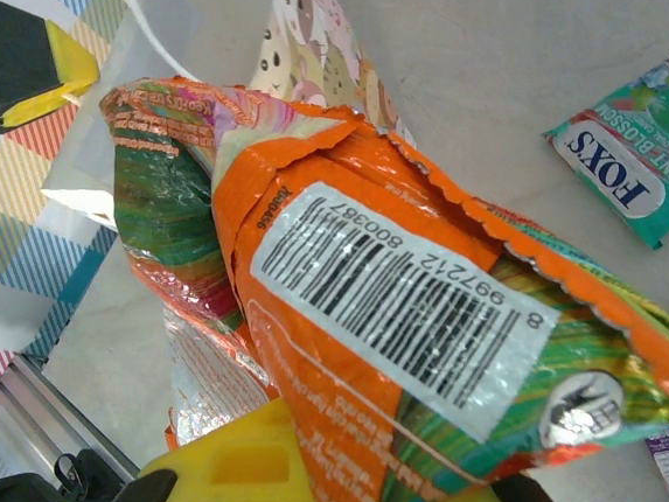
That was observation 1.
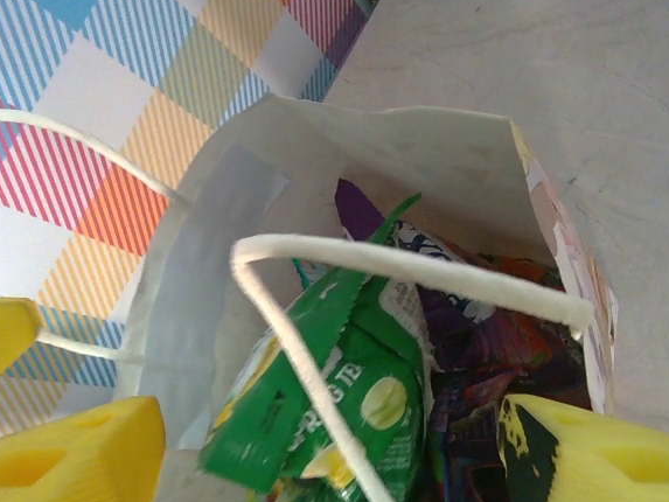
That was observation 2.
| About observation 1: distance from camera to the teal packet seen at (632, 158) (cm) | 36 |
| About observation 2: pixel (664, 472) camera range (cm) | 7 |
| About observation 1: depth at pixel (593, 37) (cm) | 45 |
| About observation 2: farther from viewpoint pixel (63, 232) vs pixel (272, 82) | pixel (272, 82) |
